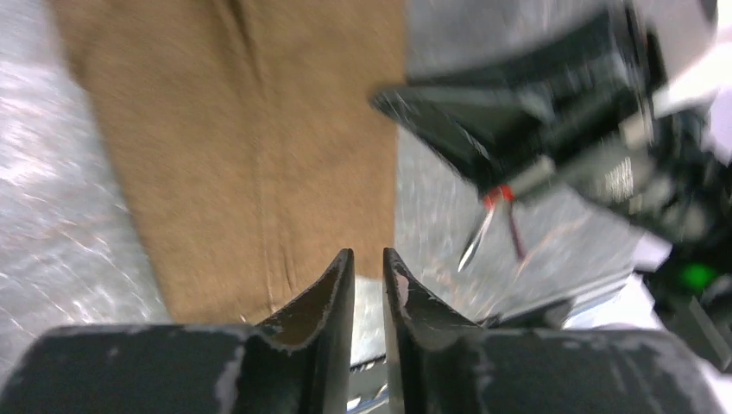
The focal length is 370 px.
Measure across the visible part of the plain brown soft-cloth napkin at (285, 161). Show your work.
True size: about 16.1 cm
Opposite edges: (112, 161), (394, 161)
Size in pixels = 394 - 112 = 282 px
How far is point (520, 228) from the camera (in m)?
0.420
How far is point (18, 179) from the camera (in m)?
0.169
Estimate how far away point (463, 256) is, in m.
0.384
